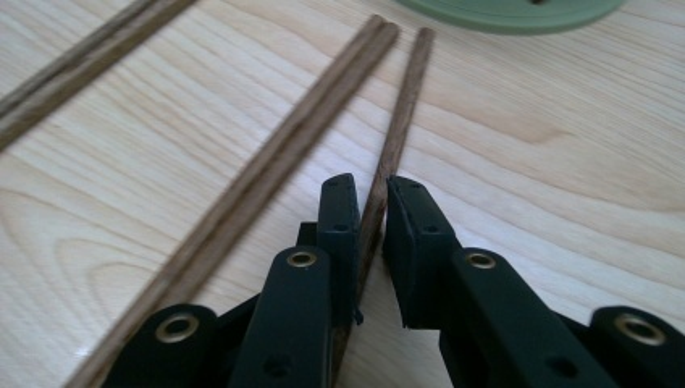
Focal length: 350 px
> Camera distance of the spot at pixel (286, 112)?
Depth: 0.131 m.
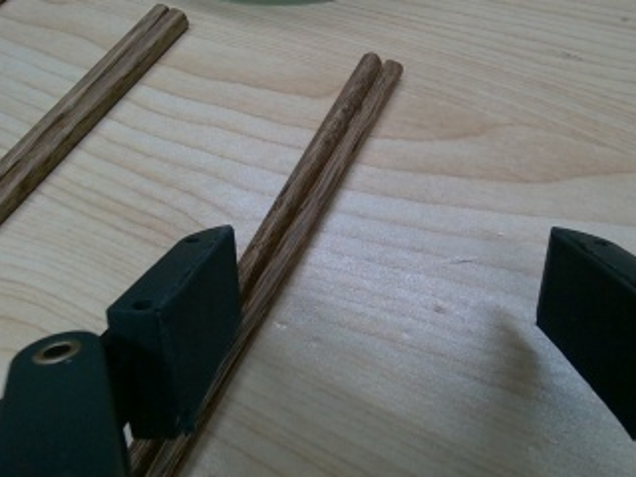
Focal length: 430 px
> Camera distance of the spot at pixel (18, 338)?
Depth: 0.119 m.
